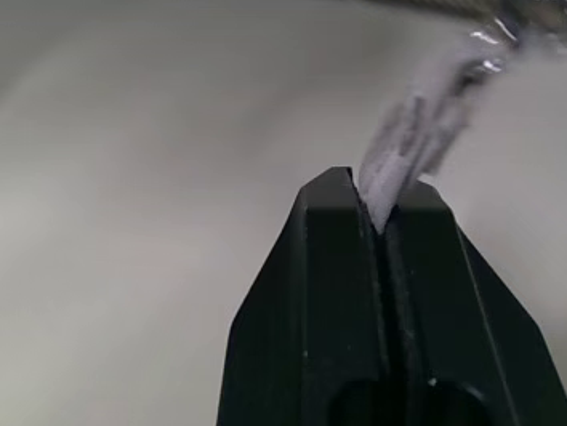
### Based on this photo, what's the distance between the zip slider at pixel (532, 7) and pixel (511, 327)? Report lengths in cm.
4.0

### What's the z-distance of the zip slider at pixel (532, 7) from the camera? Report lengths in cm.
7.7

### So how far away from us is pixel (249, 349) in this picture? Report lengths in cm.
6.5

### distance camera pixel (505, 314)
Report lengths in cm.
6.6

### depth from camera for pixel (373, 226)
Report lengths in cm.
7.5

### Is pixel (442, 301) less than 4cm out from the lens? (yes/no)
no

